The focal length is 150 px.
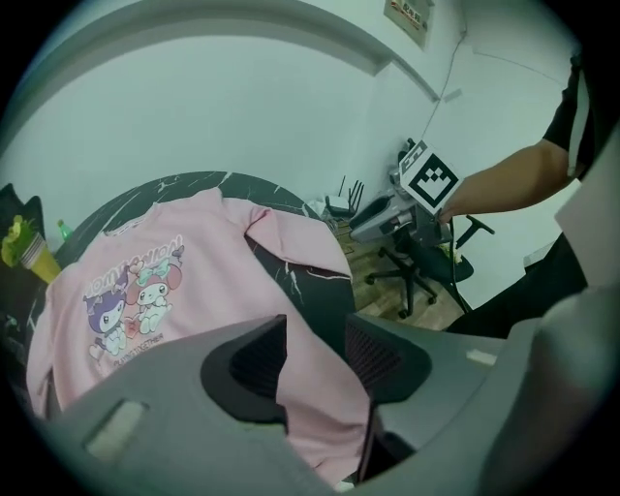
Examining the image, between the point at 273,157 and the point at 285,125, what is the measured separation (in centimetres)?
18.9

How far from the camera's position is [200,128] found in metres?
0.470

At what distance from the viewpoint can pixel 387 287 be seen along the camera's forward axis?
1078 mm

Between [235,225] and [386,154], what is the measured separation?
1.218 meters

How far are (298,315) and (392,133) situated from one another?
1.285 meters

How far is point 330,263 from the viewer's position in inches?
8.48

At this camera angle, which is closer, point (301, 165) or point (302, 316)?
point (302, 316)

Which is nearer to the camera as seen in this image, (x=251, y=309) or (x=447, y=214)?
(x=251, y=309)

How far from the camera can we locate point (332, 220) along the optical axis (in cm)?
98.7

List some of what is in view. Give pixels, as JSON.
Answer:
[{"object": "pink hem", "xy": [310, 387]}]

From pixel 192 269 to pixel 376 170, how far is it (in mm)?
1276

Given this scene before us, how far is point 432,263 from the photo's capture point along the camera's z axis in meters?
0.689

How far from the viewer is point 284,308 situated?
148 mm

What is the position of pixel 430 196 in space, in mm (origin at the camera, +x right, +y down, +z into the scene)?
(156, -64, 159)

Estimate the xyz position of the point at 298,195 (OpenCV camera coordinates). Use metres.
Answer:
(-0.101, -0.351, 1.014)

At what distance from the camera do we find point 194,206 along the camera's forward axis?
24.1 centimetres

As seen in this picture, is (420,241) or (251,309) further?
(420,241)

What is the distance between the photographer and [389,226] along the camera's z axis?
21.9 centimetres
